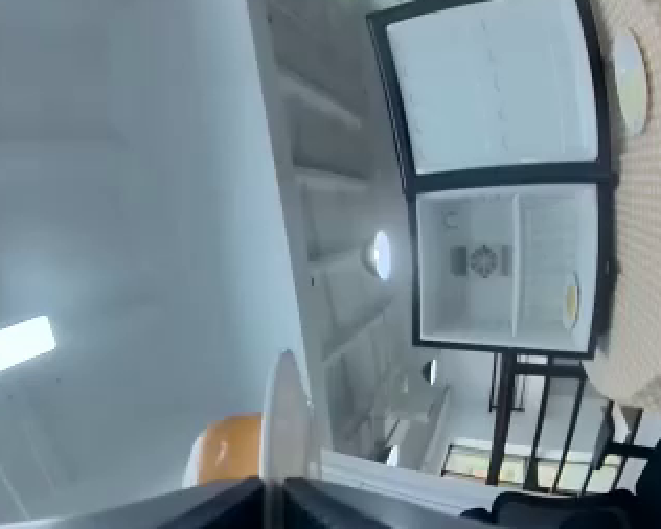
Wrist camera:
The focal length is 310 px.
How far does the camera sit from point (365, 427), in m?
5.34 m

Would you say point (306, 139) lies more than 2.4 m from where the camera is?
yep

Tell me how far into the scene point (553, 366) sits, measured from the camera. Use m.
1.41 m

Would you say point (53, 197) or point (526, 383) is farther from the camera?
point (526, 383)

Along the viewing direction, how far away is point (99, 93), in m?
2.28 m

